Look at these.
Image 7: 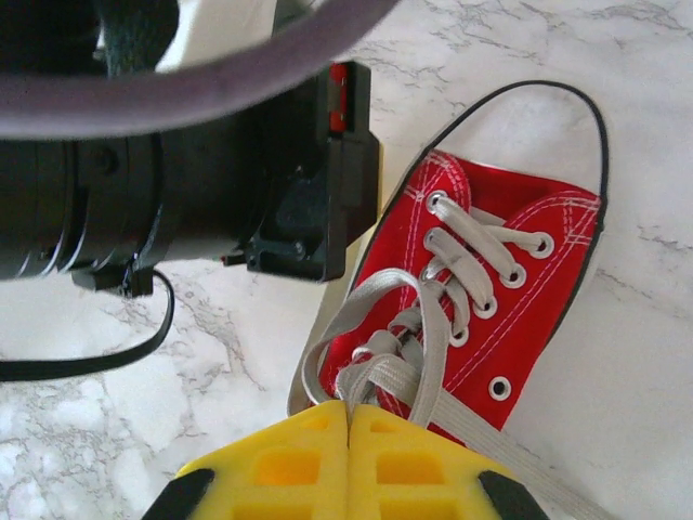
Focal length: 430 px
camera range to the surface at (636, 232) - 18.6 centimetres
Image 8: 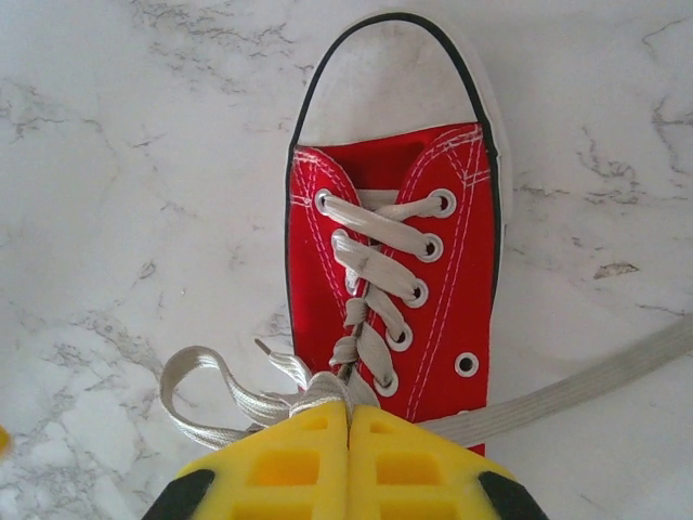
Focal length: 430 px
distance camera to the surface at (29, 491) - 26.6 centimetres
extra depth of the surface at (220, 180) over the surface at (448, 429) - 8.1 centimetres
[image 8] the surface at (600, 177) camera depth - 16.2 centimetres
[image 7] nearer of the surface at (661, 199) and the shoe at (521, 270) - The shoe at (521, 270)
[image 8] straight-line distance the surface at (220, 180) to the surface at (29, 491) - 23.3 centimetres
